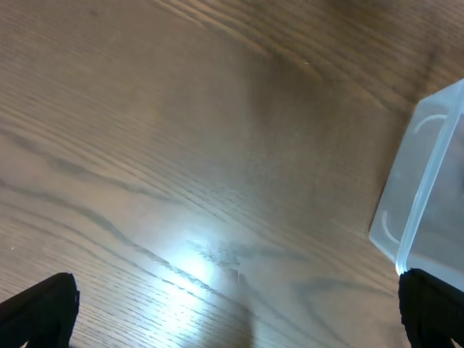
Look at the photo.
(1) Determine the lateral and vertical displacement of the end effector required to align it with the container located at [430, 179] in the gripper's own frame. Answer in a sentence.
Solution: The alignment correction needed for the container located at [430, 179] in gripper coordinates is 14.0 cm right and 3.7 cm down.
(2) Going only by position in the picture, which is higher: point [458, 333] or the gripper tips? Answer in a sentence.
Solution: In the picture, the gripper tips appear higher than point [458, 333].
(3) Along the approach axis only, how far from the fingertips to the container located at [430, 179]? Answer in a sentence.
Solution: Counting only the direction the gripper points, the container located at [430, 179] is ahead of the jaw tips by 14.3 cm.
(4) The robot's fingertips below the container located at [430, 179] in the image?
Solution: Yes.
